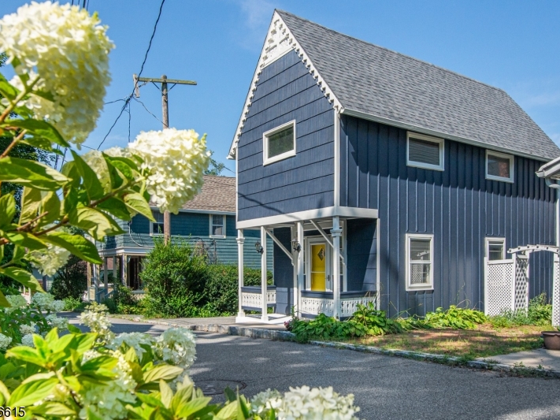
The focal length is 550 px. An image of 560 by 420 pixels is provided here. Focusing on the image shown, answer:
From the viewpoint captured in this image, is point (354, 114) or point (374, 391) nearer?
point (374, 391)

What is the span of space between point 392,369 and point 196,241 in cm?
2017

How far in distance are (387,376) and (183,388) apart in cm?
696

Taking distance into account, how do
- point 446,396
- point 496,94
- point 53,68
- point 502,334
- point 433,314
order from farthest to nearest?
point 496,94 > point 433,314 > point 502,334 > point 446,396 > point 53,68

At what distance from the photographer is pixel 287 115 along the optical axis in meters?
15.0

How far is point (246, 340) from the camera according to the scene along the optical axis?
1241 centimetres

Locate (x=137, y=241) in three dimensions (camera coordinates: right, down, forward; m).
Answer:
(-6.87, 1.52, 26.47)

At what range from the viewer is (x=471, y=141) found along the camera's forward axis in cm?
1525

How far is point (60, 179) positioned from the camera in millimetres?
1360

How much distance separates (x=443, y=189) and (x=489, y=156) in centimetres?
244

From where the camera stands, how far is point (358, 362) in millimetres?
9100

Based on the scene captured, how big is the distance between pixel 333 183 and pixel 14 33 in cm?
1201

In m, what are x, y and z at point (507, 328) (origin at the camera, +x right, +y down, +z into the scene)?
(5.50, 2.87, 13.14)

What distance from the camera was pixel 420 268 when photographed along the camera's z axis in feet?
47.6

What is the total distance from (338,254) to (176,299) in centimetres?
761

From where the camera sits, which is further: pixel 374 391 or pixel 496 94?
pixel 496 94

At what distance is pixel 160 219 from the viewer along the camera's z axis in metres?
30.2

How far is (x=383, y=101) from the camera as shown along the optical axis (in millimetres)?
14401

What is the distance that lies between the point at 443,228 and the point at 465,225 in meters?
0.96

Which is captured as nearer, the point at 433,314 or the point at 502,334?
the point at 502,334

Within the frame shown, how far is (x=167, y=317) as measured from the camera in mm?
18319

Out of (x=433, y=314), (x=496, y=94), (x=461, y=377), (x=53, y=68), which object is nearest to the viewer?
(x=53, y=68)

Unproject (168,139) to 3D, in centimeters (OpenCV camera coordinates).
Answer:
(-33, -21, 166)
